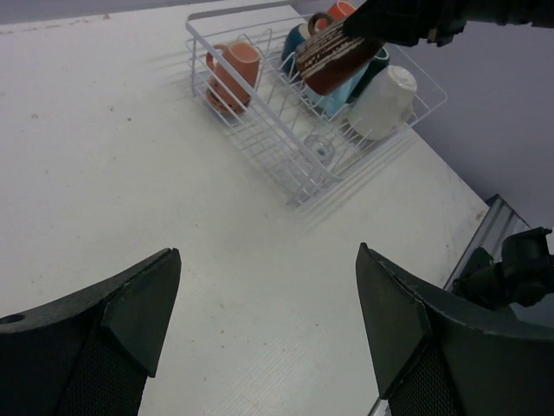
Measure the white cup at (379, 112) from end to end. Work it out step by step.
True span ≈ 12.8 cm
Edge pixels: (361, 135), (410, 74)
Apparent span = √((410 − 361)² + (135 − 74)²) = 78 px
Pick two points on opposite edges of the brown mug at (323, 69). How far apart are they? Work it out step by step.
True span ≈ 6.3 cm
Edge pixels: (312, 89), (344, 36)
Apparent span = √((344 − 312)² + (89 − 36)²) = 62 px
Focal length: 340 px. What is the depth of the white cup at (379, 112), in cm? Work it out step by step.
Depth = focal length × true span ÷ apparent span = 340 × 12.8 ÷ 78 = 55.8 cm
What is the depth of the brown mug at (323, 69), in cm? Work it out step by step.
Depth = focal length × true span ÷ apparent span = 340 × 6.3 ÷ 62 = 34.5 cm
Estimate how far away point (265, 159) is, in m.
0.530
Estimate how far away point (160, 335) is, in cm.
12.6
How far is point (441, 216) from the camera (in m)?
0.645
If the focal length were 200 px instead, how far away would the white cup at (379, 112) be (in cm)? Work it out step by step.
Depth = focal length × true span ÷ apparent span = 200 × 12.8 ÷ 78 = 32.8 cm
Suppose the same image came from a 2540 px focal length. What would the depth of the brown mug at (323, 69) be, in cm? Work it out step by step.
Depth = focal length × true span ÷ apparent span = 2540 × 6.3 ÷ 62 = 258.1 cm
